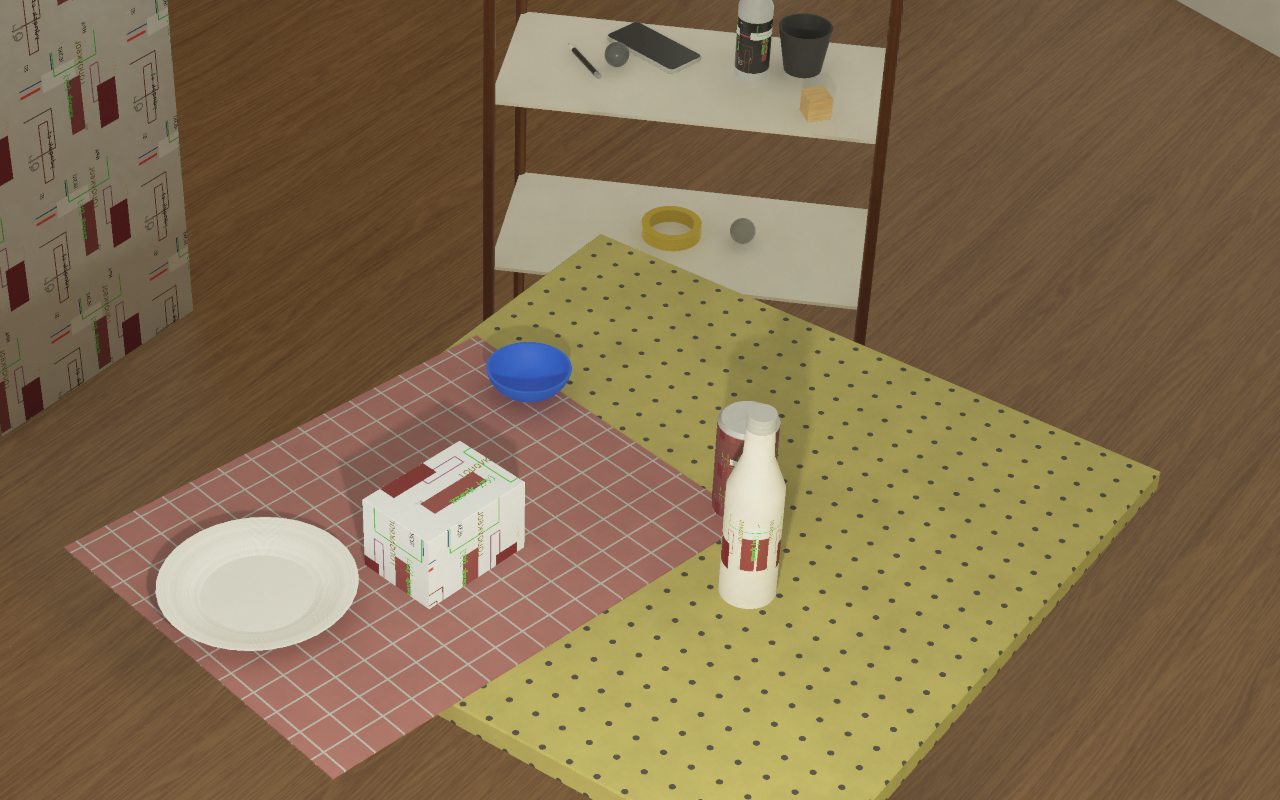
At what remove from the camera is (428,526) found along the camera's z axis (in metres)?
2.54

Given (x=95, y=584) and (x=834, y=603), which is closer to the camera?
(x=834, y=603)

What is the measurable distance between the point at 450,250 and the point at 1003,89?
129.6 cm

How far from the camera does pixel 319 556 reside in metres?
2.62

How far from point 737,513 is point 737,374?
0.41 meters

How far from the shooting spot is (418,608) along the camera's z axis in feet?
8.45

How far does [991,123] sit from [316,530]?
284.0 cm

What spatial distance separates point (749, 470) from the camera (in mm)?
2505

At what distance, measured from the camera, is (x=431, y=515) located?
8.382 feet

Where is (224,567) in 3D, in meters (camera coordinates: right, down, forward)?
(-0.428, 0.172, 2.608)

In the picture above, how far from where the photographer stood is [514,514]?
2.62 m

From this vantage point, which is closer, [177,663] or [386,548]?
[386,548]

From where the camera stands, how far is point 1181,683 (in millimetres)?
3881

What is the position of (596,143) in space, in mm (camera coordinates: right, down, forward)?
(-87, -512, 5059)

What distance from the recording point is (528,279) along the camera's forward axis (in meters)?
4.67

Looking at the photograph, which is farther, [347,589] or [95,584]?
[95,584]

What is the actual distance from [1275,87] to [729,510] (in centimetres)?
316.4

